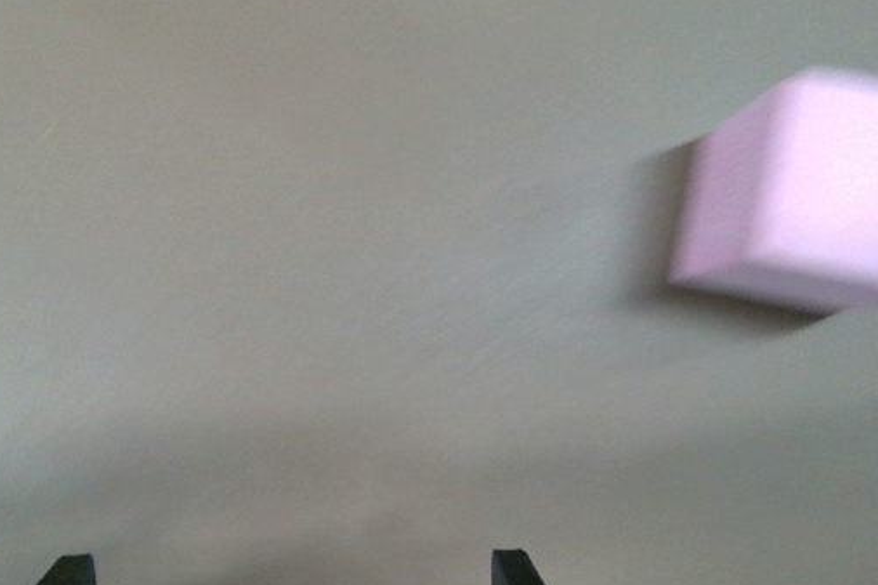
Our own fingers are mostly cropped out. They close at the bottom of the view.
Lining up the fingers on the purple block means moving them 0.146m right and 0.083m up.
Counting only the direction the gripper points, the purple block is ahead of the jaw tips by 0.047m.
